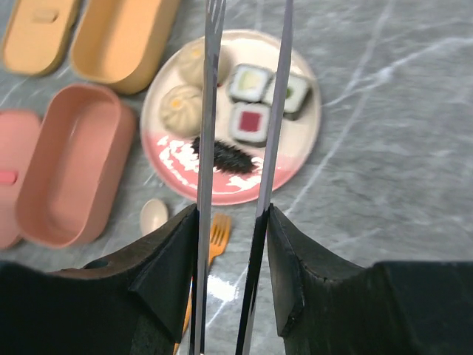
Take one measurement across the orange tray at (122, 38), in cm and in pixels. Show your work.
True size ≈ 11.0 cm
Edge pixels: (80, 23), (163, 51)
Size in the image = √((163 − 80)² + (51 − 23)²) = 88 px
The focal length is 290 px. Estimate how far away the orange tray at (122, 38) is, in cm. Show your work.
Depth = focal length × true size ÷ size in the image = 290 × 11.0 ÷ 88 = 36.2 cm
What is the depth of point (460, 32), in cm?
30.9
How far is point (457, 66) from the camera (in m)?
0.303
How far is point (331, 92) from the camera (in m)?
0.326
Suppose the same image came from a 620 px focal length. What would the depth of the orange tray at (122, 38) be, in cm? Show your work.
Depth = focal length × true size ÷ size in the image = 620 × 11.0 ÷ 88 = 77.5 cm
